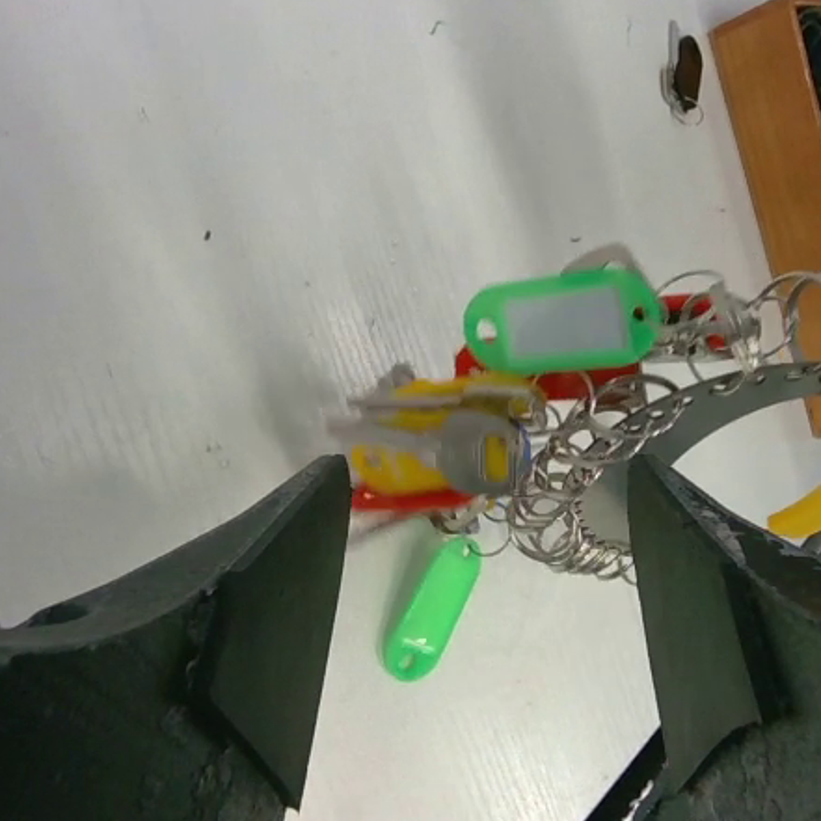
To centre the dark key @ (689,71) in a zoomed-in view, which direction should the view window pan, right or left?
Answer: Right
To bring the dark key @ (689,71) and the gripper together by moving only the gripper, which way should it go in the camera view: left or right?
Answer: Right
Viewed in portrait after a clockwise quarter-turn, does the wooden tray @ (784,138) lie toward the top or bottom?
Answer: Bottom
